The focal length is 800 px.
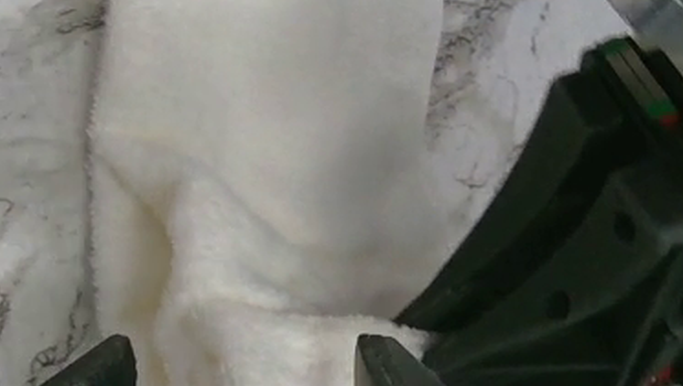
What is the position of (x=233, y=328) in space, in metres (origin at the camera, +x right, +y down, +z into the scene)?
(-0.029, 0.037, 0.211)

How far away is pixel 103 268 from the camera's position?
9.08 inches

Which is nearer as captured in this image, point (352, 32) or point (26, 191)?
point (26, 191)

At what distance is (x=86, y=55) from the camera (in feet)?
0.76

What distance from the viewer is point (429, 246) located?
1.096 ft

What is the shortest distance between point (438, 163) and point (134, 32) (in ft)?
0.59

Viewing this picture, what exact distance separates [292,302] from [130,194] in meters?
0.06

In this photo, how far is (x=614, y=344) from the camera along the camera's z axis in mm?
236

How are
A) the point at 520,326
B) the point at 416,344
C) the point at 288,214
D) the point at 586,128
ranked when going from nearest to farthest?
the point at 586,128 → the point at 520,326 → the point at 416,344 → the point at 288,214

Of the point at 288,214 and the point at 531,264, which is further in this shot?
the point at 288,214

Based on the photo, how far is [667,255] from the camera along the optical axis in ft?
0.63

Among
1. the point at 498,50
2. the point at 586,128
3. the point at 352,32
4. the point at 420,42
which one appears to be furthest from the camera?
the point at 498,50

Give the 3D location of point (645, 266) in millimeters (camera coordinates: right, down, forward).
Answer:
(71, 18, 191)

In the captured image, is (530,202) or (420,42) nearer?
(530,202)

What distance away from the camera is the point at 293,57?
27.7 cm

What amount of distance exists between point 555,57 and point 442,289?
9.79 inches

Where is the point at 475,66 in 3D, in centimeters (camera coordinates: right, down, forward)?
(6.3, -6.0, 39.1)

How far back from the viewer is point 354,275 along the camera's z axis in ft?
0.97

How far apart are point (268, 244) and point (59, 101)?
7.8 cm

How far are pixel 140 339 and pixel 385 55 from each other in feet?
0.48

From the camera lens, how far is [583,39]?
1.559 feet

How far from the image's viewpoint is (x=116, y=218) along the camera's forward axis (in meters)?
0.23

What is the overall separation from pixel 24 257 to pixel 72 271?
0.054 ft
